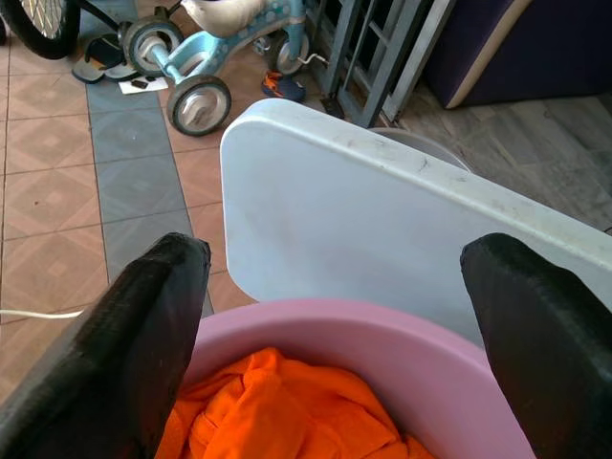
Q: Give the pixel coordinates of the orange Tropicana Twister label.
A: not in this picture
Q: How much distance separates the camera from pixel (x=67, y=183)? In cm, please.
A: around 93.9 cm
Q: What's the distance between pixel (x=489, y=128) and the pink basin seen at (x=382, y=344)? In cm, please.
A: around 128.1 cm
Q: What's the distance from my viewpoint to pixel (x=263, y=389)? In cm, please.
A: around 19.2 cm
